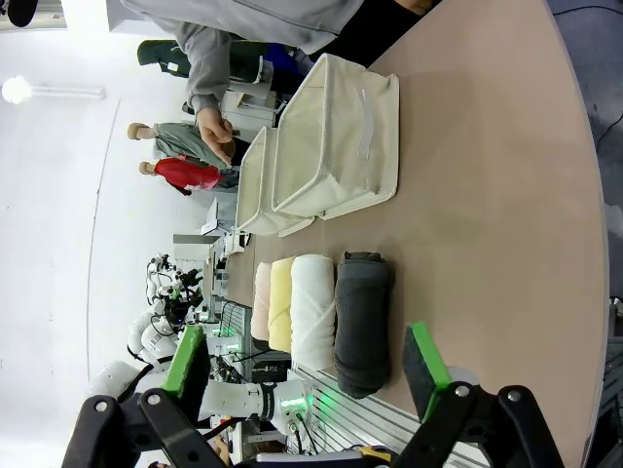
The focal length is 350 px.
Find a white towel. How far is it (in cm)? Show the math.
Position in the image: (312, 306)
Opposite edges: (312, 254), (312, 369)
Size in the image = 369 - 254 = 115 px
Physical size ≈ 21.3 cm
Distance = focal length * physical size / size in the image = 350 * 21.3 / 115 = 64.8 cm
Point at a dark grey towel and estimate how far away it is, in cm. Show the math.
Position in the image: (362, 288)
Opposite edges: (362, 253), (362, 397)
Size in the image = 397 - 253 = 144 px
Physical size ≈ 21.0 cm
Distance = focal length * physical size / size in the image = 350 * 21.0 / 144 = 51.0 cm
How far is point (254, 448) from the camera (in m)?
2.08
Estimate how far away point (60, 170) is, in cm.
458.2
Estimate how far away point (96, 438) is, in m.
0.08
